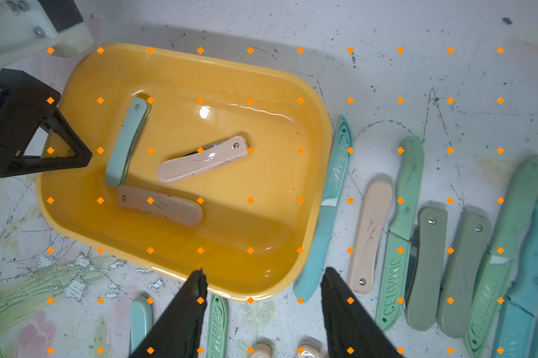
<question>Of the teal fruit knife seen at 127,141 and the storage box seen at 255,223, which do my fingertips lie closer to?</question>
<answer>the storage box</answer>
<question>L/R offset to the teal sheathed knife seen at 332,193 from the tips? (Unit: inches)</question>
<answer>right by 2.7 inches</answer>
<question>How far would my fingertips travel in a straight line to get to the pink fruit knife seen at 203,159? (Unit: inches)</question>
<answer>approx. 6.7 inches</answer>
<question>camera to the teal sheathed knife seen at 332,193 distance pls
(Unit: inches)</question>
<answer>approx. 9.1 inches</answer>
